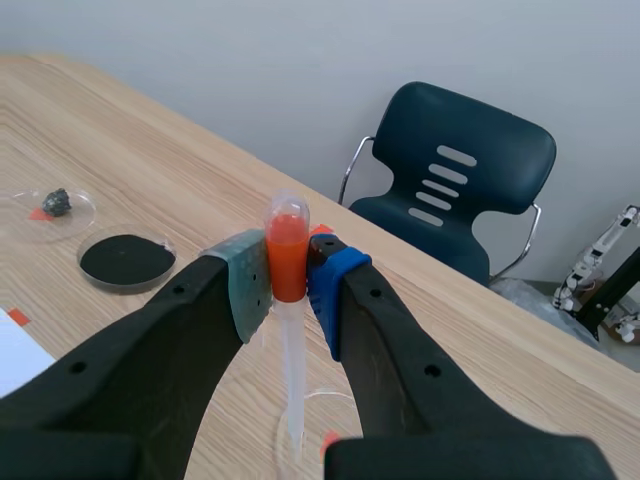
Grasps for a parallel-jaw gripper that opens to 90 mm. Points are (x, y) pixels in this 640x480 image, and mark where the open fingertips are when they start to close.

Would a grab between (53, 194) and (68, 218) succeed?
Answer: Yes

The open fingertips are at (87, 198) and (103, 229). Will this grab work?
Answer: No

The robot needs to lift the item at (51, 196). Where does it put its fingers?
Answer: [[41, 194], [75, 219]]

